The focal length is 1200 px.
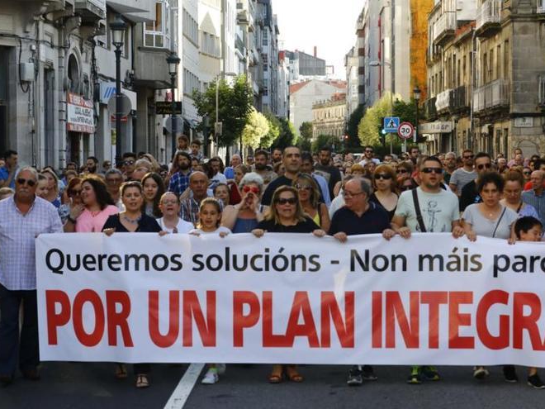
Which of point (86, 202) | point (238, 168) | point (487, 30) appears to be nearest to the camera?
point (86, 202)

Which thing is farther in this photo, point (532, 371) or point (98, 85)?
point (98, 85)

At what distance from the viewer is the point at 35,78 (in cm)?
2923

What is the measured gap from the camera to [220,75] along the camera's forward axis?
8000 centimetres

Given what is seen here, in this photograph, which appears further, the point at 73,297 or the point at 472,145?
the point at 472,145

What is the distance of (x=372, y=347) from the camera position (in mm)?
9388

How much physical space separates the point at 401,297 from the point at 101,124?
3153 cm

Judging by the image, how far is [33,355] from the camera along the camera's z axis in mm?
9642

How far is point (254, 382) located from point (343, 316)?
0.86 meters

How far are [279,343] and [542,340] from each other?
6.71 feet

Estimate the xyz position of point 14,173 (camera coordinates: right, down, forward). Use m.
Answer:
(-3.90, -0.47, 18.32)

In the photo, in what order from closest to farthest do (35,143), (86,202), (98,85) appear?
(86,202)
(35,143)
(98,85)

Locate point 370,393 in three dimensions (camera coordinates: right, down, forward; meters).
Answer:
(0.72, 1.40, 8.89)

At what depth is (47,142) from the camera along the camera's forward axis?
31.2 meters

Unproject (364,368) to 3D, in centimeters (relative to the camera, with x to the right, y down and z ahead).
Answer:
(74, 131, 962)

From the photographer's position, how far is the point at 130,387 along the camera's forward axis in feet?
30.2

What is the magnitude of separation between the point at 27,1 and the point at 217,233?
1996cm

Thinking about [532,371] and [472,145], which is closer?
[532,371]

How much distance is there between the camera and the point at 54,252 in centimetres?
968

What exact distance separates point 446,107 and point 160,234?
54536mm

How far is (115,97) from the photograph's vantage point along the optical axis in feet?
97.4

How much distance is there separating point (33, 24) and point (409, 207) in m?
20.7

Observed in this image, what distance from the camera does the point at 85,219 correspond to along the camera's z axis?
33.9 feet
